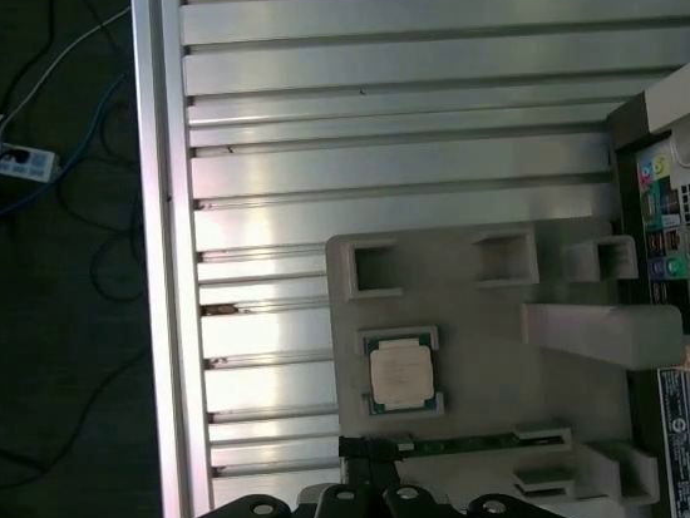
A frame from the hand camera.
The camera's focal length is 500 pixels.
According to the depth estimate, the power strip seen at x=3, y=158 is 115.9 cm from the camera.
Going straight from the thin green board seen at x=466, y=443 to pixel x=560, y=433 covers 6.5 cm.
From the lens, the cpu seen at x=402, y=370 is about 34.8 cm away.
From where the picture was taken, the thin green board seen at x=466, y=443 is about 35.4 cm away.
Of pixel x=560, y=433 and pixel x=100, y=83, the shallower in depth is pixel x=560, y=433.
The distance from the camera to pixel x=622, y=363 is 23.6 cm.
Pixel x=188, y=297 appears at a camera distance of 36.6 cm.
